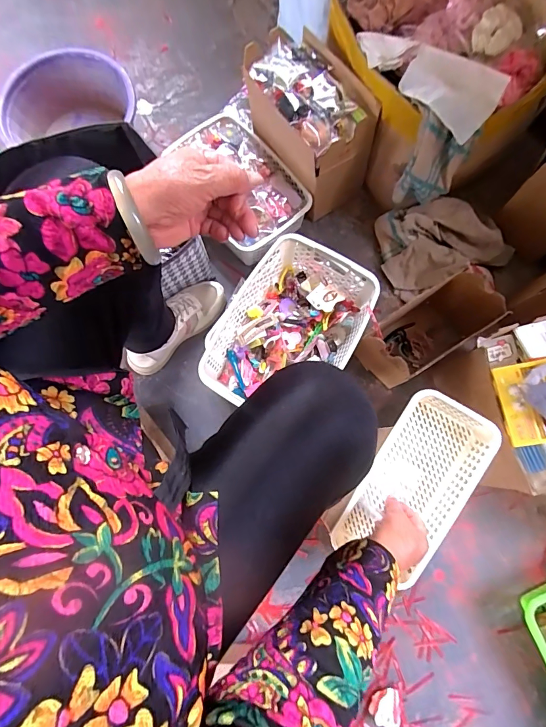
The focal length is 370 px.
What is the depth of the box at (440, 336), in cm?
68.6
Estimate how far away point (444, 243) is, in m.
0.731
